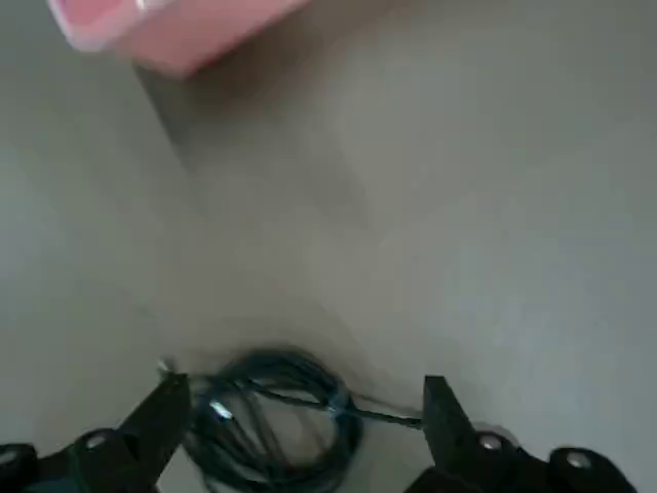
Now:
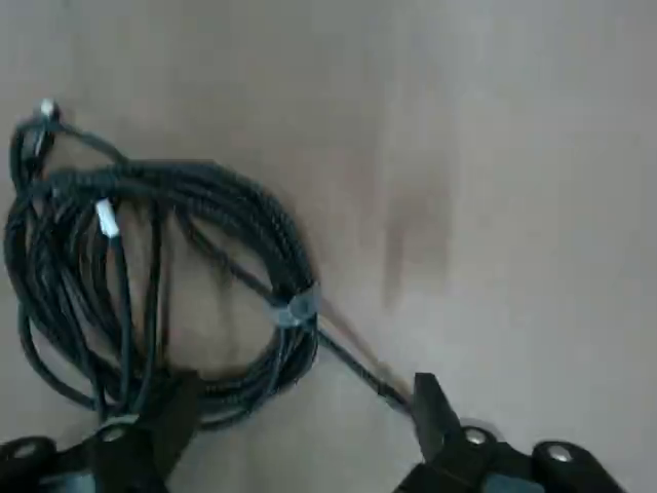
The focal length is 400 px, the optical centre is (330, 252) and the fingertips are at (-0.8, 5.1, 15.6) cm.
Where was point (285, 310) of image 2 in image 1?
[330, 409]
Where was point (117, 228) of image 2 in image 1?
[228, 411]
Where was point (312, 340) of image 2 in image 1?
[355, 417]
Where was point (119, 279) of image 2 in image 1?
[241, 435]
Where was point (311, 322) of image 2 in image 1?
[348, 407]
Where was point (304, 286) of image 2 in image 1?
[331, 390]
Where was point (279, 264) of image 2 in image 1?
[317, 388]
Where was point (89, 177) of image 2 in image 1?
[200, 391]
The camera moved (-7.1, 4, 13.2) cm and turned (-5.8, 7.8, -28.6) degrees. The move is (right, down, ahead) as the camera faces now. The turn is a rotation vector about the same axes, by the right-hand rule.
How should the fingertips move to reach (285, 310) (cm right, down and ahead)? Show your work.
Same point in image 1: (330, 409)
Lens distortion: small
Corrected for the turn = (330, 409) rotated by (5.8, -7.8, 28.6) degrees = (213, 336)
Disparity in x = 213 - 285 = -72 px
Pixels from centre = 213 - 330 = -117 px
Depth = (focal length * move right - pixels from centre * move ahead) / disparity = (400 * (-7.1) - (-117) * 13.2) / (-72) = (-2840 - (-1544.4)) / (-72) = -1295.6 / (-72) = 18.0 cm
Right of the camera = (x - centre x) * depth / focal length = (285 - 330) * 18.0 / 400 = -2.0 cm
Down from the camera = (y - centre y) * depth / focal length = (310 - 252) * 18.0 / 400 = 2.6 cm
Offset = (right, down, depth) - fingertips = (-2.0, 2.6, 18.0) - (-0.8, 5.1, 15.6) = (-1.2, -2.5, 2.4) cm
Between the fingers? no
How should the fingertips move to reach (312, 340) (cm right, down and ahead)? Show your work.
Same point in image 1: (355, 417)
Lens distortion: small
Corrected for the turn = (355, 417) rotated by (5.8, -7.8, 28.6) degrees = (232, 354)
Disparity in x = 232 - 312 = -80 px
Pixels from centre = 232 - 330 = -98 px
Depth = (focal length * move right - pixels from centre * move ahead) / disparity = (400 * (-7.1) - (-98) * 13.2) / (-80) = (-2840 - (-1293.6)) / (-80) = -1546.4 / (-80) = 19.3 cm
Right of the camera = (x - centre x) * depth / focal length = (312 - 330) * 19.3 / 400 = -0.9 cm
Down from the camera = (y - centre y) * depth / focal length = (340 - 252) * 19.3 / 400 = 4.2 cm
Offset = (right, down, depth) - fingertips = (-0.9, 4.2, 19.3) - (-0.8, 5.1, 15.6) = (-0.1, -0.9, 3.7) cm
Between the fingers? no
